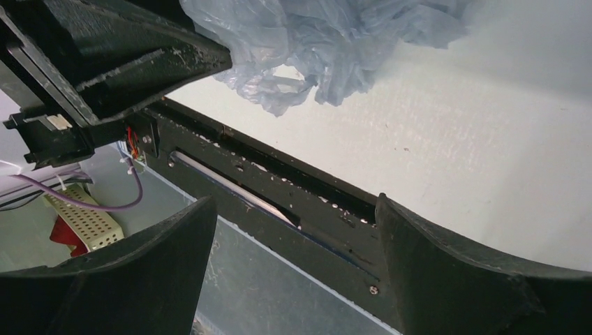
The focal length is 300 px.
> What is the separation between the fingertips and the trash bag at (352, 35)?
roughly 0.138 m
